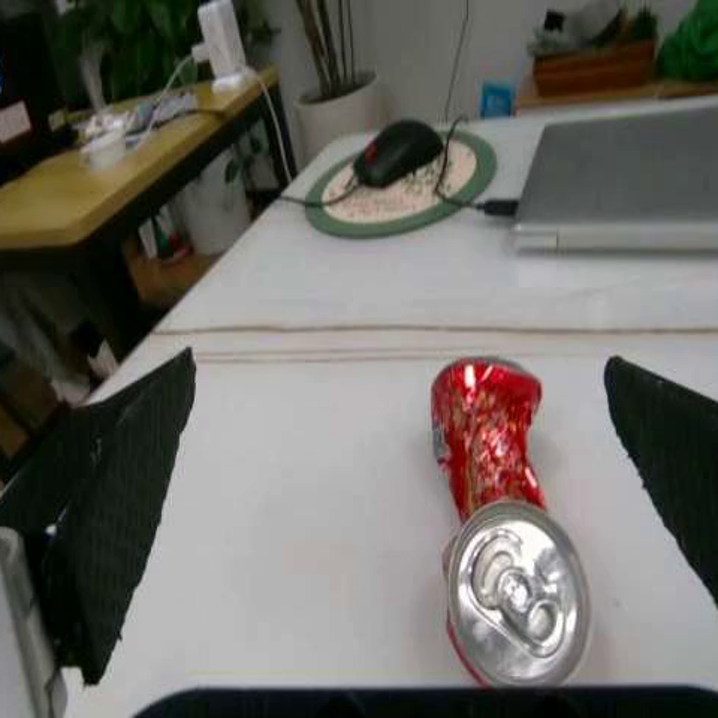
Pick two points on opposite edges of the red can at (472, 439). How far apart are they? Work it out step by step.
True size ≈ 4.7 cm
Opposite edges: (434, 441), (525, 437)
Apparent size = √((525 − 434)² + (441 − 437)²) = 91 px
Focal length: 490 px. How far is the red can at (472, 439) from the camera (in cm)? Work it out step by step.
Distance from the camera = focal length × true size ÷ apparent size = 490 × 4.7 ÷ 91 = 25.3 cm
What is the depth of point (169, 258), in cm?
265.8
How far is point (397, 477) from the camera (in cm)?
27.4
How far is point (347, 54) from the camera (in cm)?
224.8
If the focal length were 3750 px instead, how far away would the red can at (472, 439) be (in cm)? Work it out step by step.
Distance from the camera = focal length × true size ÷ apparent size = 3750 × 4.7 ÷ 91 = 193.7 cm
